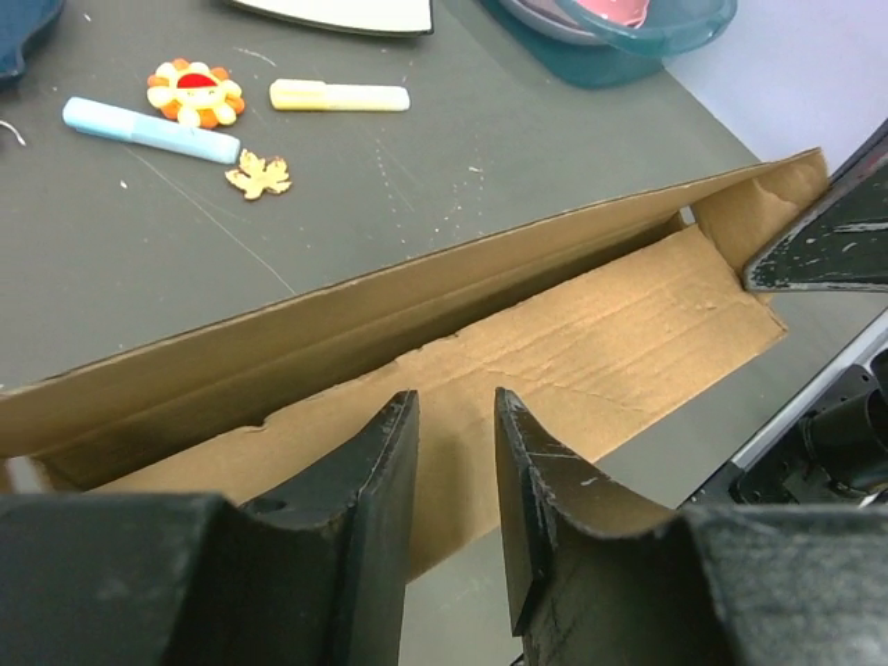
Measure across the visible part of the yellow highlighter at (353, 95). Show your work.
Actual size ≈ 11.8 cm
Edge pixels: (269, 94), (408, 96)
Size in pixels = √((408 - 269)² + (96 - 94)²) = 139 px
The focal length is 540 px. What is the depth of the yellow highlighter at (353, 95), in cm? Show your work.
Distance = focal length · actual size / size in pixels = 540 · 11.8 / 139 = 45.8 cm
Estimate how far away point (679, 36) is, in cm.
51.7
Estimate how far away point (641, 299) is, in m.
0.21
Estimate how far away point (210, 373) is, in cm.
13.2
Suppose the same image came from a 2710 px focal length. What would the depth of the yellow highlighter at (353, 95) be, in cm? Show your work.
Distance = focal length · actual size / size in pixels = 2710 · 11.8 / 139 = 230.1 cm
